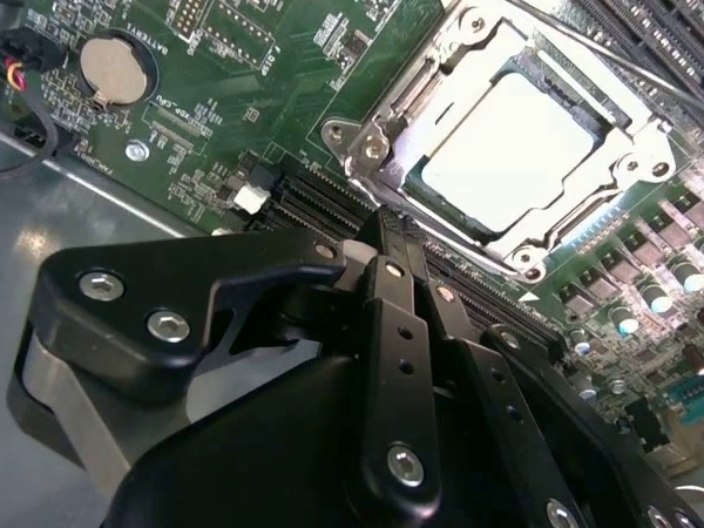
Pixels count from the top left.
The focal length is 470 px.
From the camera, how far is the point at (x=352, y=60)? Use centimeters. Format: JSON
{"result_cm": 14.0}
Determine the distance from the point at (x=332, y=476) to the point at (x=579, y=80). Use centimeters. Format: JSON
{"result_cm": 13.2}
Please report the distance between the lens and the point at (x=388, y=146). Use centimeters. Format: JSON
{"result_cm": 14.9}
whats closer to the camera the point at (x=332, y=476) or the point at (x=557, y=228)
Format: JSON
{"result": "point at (x=332, y=476)"}
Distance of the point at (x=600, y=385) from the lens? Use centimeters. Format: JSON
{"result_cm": 21.8}
